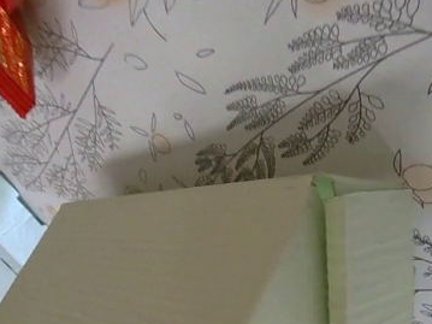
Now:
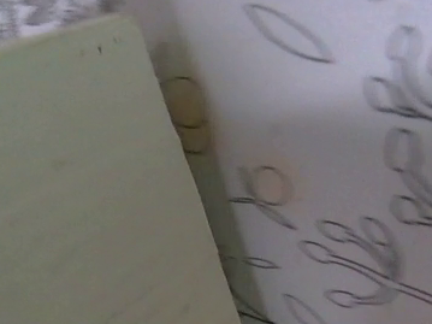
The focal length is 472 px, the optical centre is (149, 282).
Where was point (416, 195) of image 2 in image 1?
out of view
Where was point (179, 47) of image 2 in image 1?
[415, 151]
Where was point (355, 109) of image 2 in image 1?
out of view
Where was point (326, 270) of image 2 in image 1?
out of view
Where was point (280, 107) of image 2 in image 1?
out of view
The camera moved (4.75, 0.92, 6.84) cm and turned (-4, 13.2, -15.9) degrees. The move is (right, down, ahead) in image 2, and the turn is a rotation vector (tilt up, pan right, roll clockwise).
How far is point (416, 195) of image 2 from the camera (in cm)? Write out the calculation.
Match in image 1: out of view, so can't triangulate
Depth ≈ 6.2 cm
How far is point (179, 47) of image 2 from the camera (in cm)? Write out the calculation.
Match in image 1: (415, 151)
Lens distortion: small
With the camera's turn undone = (415, 151) rotated by (4, -13.2, 15.9) degrees = (317, 188)
Parallax in y = 188 - 47 = 141 px
Pixels from centre = 188 - 282 = -94 px
Depth = (focal length × move down - pixels from centre × move ahead) / parallax = (472 × 0.92 - (-94) × 6.84) / 141 = (434.24 - (-642.96)) / 141 = 1077.2 / 141 = 7.6 cm
